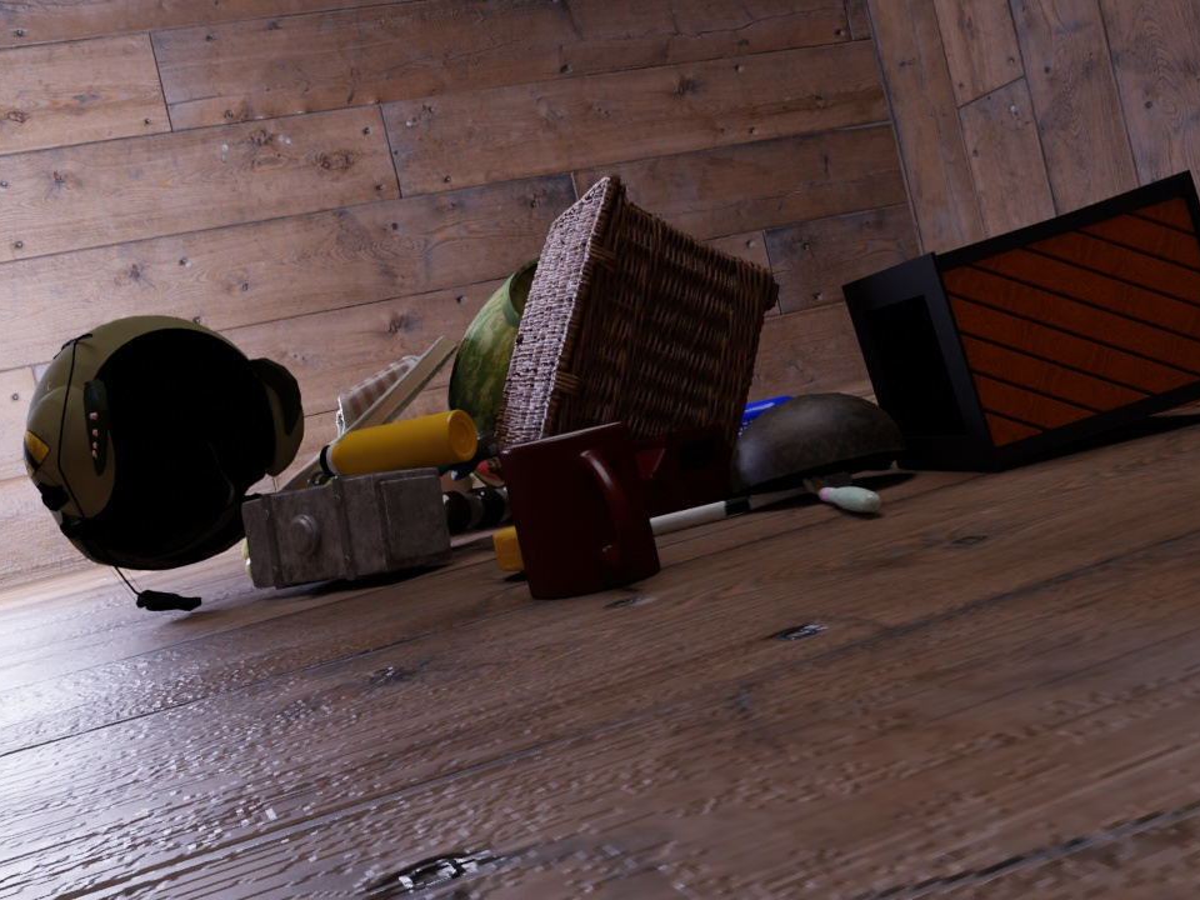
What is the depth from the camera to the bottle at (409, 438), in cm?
96.9
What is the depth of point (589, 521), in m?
0.58
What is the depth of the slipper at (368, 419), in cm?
114.2
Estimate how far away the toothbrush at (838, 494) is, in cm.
70.4
